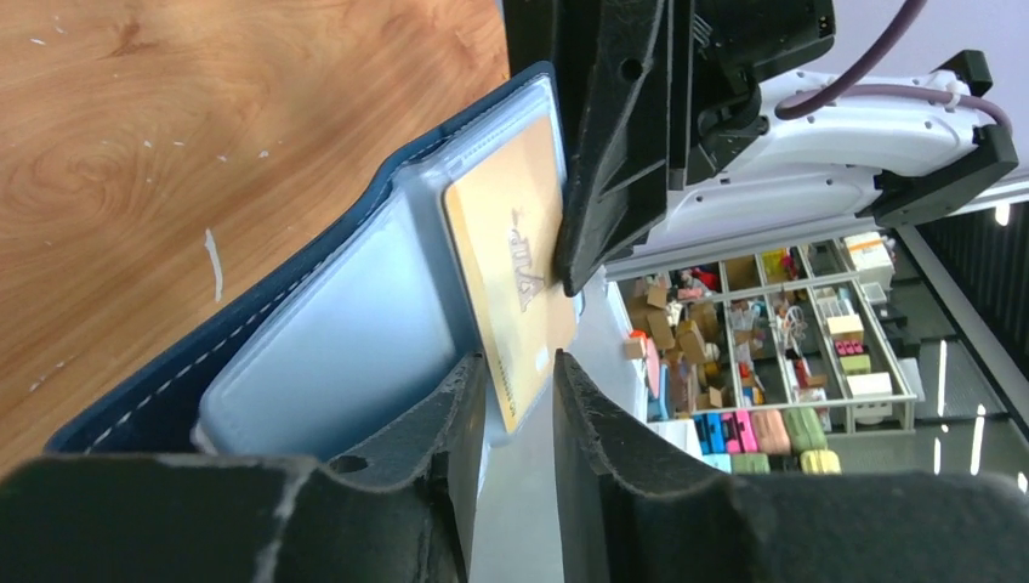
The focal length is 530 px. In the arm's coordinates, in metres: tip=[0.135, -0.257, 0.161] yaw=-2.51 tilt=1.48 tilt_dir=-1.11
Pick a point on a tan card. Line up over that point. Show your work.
Tan card: at (501, 203)
Where the gripper would land: (188, 419)
Offset right in the picture: about -0.022 m, after correcting for the viewing angle (in raw pixels, the point is right of the landing spot)
Offset up in the picture: about 0.037 m
Picture right, in the arm's axes = (cos(yaw), sin(yaw)) = (cos(-2.51), sin(-2.51)) = (-0.807, -0.590)
Picture up, in the arm's axes = (-sin(yaw), cos(yaw)) = (0.590, -0.807)
Move = offset right * picture right + offset up * picture up = -0.022 * (-0.807, -0.590) + 0.037 * (0.590, -0.807) = (0.040, -0.017) m
New position = tip + move = (0.135, -0.257) + (0.040, -0.017) = (0.175, -0.274) m
Length of the move = sqrt(0.040^2 + (-0.017)^2) = 0.043 m
Lined up before the move (within 0.02 m)? 0.043 >= 0.02, so no
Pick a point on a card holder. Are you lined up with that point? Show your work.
Card holder: at (141, 419)
Where the gripper would land: (188, 419)
Offset right in the picture: about -0.079 m
Offset up in the picture: about -0.034 m
Picture right, in the arm's axes = (cos(yaw), sin(yaw)) = (cos(-2.51), sin(-2.51)) = (-0.807, -0.590)
Picture up, in the arm's axes = (-sin(yaw), cos(yaw)) = (0.590, -0.807)
Move = offset right * picture right + offset up * picture up = -0.079 * (-0.807, -0.590) + (-0.034) * (0.590, -0.807) = (0.044, 0.074) m
New position = tip + move = (0.135, -0.257) + (0.044, 0.074) = (0.179, -0.183) m
Length of the move = sqrt(0.044^2 + 0.074^2) = 0.086 m
Lined up (within 0.02 m)? 0.086 >= 0.02, so no
